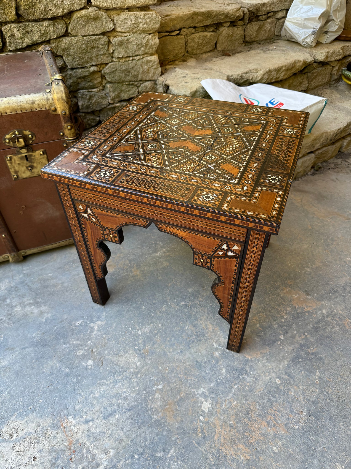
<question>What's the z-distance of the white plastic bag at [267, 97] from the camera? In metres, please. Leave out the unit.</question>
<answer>1.40</answer>
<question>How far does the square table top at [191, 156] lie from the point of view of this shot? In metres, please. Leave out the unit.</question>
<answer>0.91</answer>
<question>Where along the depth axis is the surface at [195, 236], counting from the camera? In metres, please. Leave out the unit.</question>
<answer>0.85</answer>
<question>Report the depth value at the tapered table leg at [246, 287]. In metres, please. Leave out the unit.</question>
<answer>0.87</answer>
